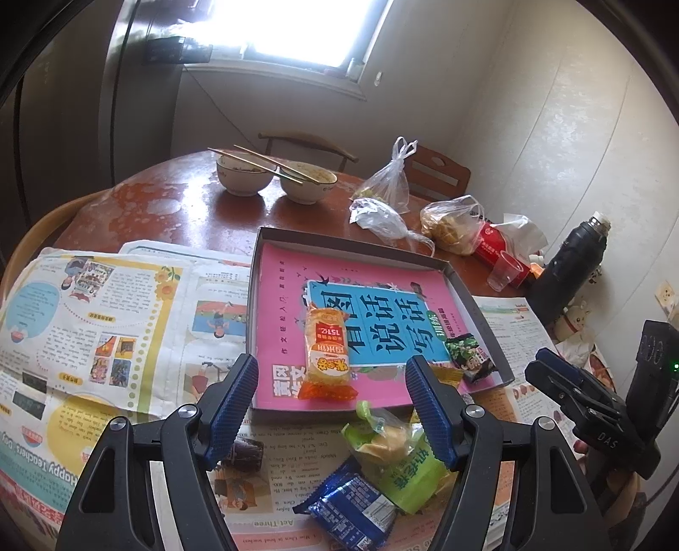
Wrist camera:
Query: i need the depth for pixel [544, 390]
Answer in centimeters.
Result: 13.7 cm
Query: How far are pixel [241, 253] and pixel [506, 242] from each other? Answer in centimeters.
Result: 58.5 cm
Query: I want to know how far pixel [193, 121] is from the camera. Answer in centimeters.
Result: 93.0 cm
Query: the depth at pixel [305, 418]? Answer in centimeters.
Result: 18.4 cm
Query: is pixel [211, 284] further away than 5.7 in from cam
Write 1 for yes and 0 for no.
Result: 1
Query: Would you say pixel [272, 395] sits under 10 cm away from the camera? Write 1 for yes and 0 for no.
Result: 0
